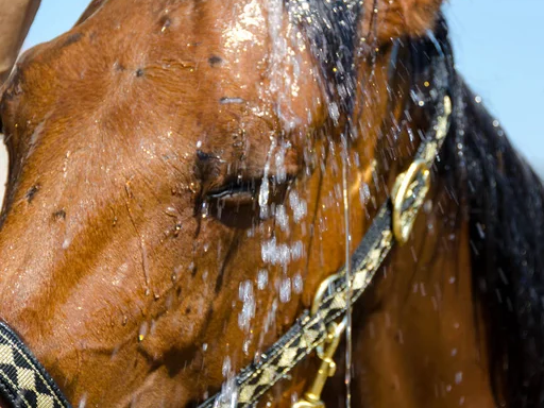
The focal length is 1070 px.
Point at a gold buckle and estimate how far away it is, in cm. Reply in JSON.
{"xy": [405, 193], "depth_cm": 72.0}
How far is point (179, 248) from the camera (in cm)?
65.8
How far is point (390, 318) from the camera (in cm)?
74.8
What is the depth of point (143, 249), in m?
0.649
